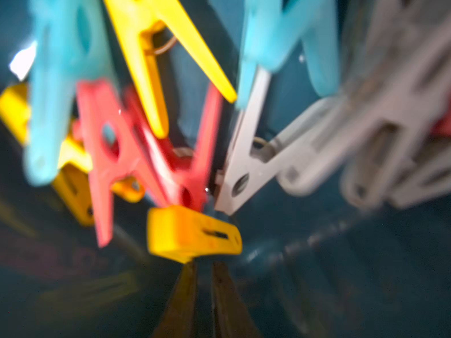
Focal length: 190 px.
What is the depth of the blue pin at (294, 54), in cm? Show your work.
Physical size ≈ 3.2 cm
Edge pixels: (240, 54), (338, 54)
Size in pixels = 338 - 240 = 98 px
Distance from the camera = focal length * physical size / size in pixels = 190 * 3.2 / 98 = 6.2 cm
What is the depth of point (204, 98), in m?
0.074
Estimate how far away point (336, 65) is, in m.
0.066
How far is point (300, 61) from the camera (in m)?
0.068
